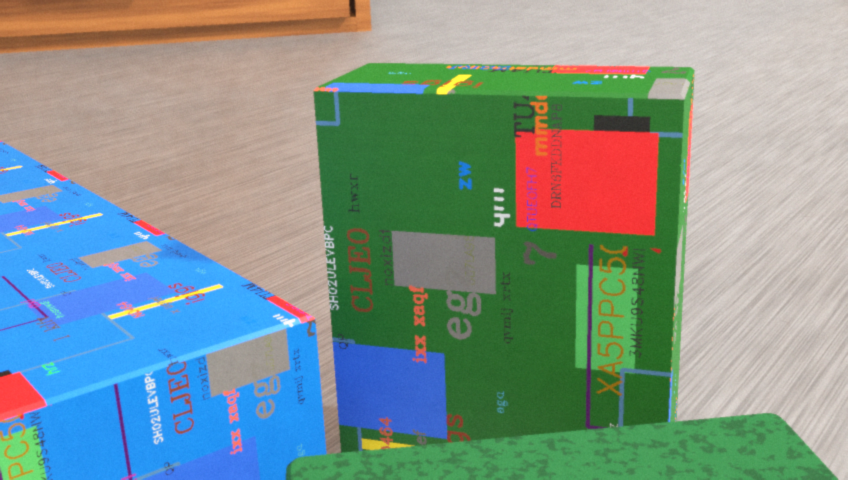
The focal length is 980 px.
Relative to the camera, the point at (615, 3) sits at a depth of 45.3 inches.
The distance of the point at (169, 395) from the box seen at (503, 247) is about 2.8 inches.
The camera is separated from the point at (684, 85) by 7.4 inches.
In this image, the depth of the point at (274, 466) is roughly 7.6 inches.
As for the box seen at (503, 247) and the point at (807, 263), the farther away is the point at (807, 263).
